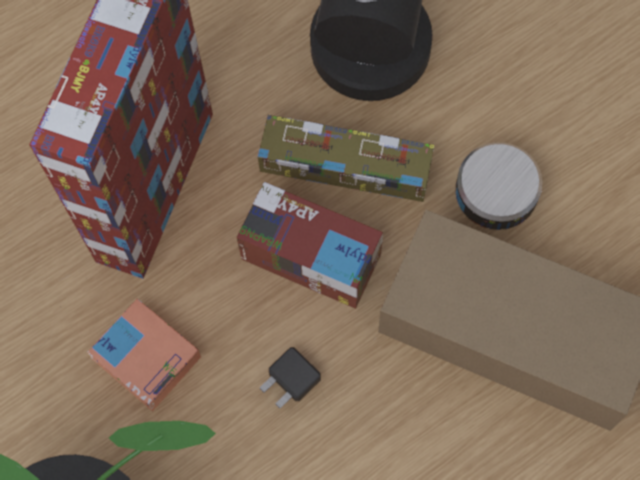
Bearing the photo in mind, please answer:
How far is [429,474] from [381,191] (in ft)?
0.950

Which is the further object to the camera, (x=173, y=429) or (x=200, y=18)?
(x=200, y=18)

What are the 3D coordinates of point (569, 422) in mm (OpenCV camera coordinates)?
(241, 176, 1281)

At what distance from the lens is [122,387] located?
1299 mm

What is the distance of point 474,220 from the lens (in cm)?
133.9

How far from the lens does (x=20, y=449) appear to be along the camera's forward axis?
128.1cm

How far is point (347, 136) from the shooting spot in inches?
52.71

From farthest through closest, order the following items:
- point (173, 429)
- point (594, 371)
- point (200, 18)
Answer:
point (200, 18) > point (594, 371) > point (173, 429)

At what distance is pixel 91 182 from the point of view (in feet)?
3.578

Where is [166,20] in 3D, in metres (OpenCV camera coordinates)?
(-0.130, -0.186, 1.122)

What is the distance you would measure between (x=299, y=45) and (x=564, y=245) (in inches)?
13.86

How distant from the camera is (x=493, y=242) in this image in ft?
4.129

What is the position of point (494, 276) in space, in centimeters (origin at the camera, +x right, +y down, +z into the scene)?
(16.4, 3.4, 124.8)

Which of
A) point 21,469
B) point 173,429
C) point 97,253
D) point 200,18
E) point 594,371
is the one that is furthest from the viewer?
point 200,18

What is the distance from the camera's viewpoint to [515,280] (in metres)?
1.246

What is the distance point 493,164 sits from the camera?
4.371 feet

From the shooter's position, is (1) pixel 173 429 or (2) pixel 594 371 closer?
(1) pixel 173 429

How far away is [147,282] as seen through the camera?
1.334 metres

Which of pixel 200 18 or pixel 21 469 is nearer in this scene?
pixel 21 469

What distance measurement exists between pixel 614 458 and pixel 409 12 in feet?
1.540

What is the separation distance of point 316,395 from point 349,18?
0.364 metres

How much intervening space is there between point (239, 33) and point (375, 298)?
12.96 inches

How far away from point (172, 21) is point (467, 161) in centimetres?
35.4
